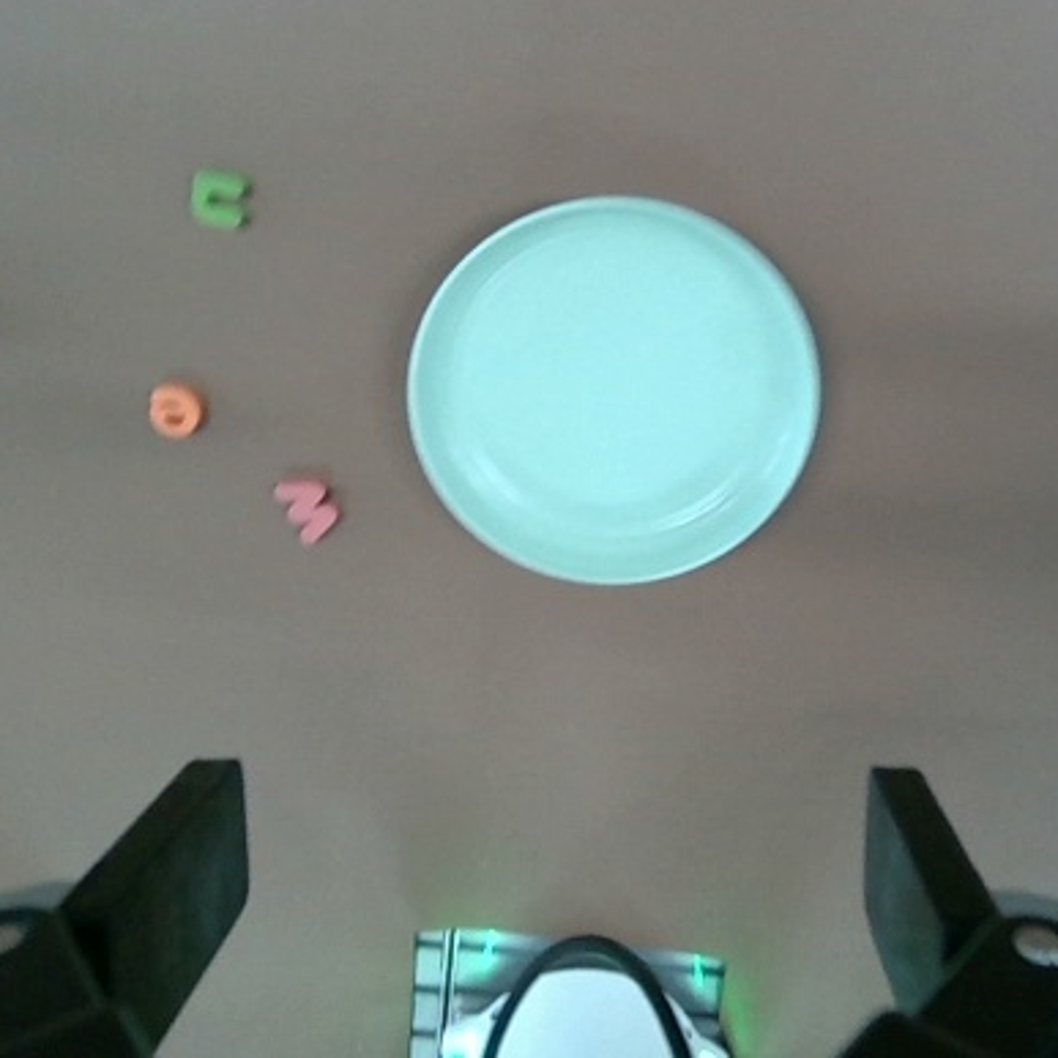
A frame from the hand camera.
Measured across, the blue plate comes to 20 centimetres.
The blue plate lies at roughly 53 centimetres from the camera.
